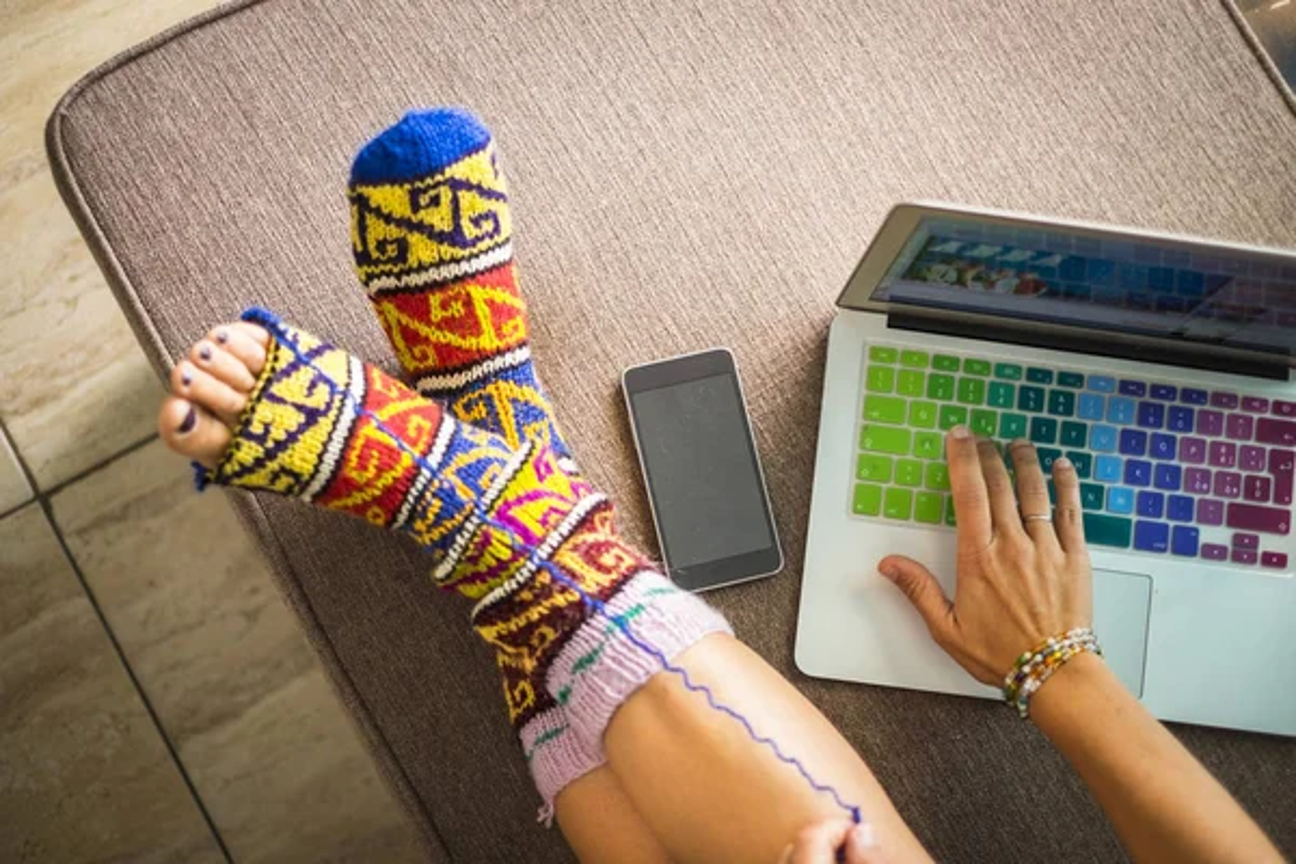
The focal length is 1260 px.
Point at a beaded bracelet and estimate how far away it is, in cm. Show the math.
Pixel: (1044, 666)
Edge pixels: (1005, 698), (1089, 629)
Span in the image = sqrt((1089 - 1005)^2 + (698 - 629)^2) = 109 px
Real span ≈ 6.2 cm
Distance from the camera = focal length * real span / span in the image = 1260 * 6.2 / 109 = 71.7 cm
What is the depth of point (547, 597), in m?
0.729
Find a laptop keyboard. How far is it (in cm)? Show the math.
Pixel: (1107, 439)
Edge pixels: (865, 413), (1292, 487)
Span in the image = sqrt((1292 - 865)^2 + (487 - 413)^2) = 433 px
Real span ≈ 26.3 cm
Distance from the camera = focal length * real span / span in the image = 1260 * 26.3 / 433 = 76.5 cm
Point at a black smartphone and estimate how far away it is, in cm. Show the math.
Pixel: (703, 469)
Edge pixels: (672, 357), (731, 584)
Span in the image = sqrt((731 - 672)^2 + (584 - 357)^2) = 235 px
Real span ≈ 14.3 cm
Distance from the camera = focal length * real span / span in the image = 1260 * 14.3 / 235 = 76.7 cm
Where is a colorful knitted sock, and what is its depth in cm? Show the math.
Pixel: (476, 538)
Edge pixels: (247, 318), (644, 681)
Span in the image = sqrt((644 - 247)^2 + (681 - 318)^2) = 538 px
Real span ≈ 31.4 cm
Distance from the camera = focal length * real span / span in the image = 1260 * 31.4 / 538 = 73.5 cm
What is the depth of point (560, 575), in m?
0.728
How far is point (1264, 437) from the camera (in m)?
0.762
